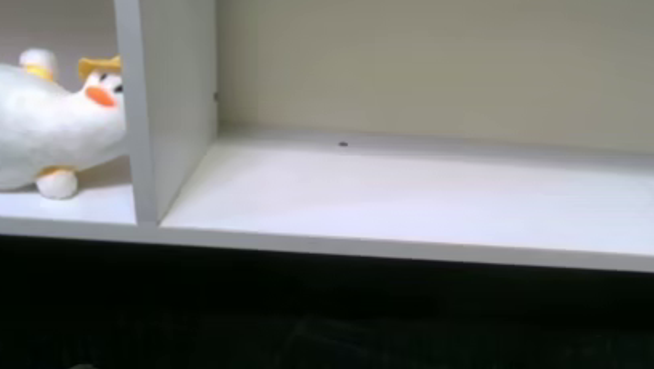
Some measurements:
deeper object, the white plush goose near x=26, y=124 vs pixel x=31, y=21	Pixel x=31, y=21.
